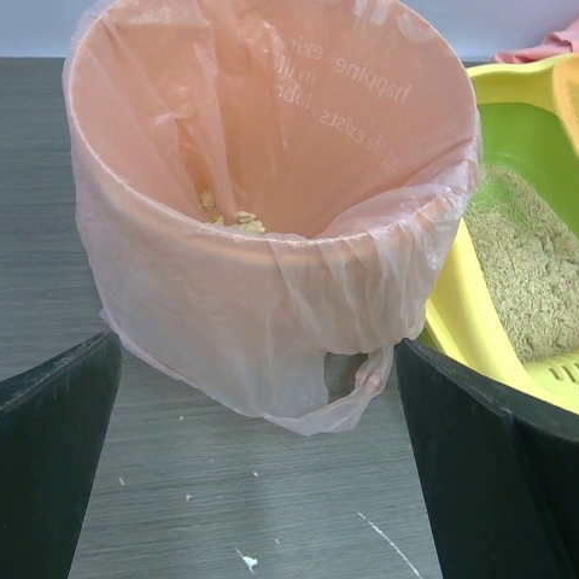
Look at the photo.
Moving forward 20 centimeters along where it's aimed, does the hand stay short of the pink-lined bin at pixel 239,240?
no
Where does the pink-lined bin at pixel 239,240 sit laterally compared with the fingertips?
1 centimeter left
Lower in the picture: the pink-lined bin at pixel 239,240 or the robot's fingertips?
the robot's fingertips
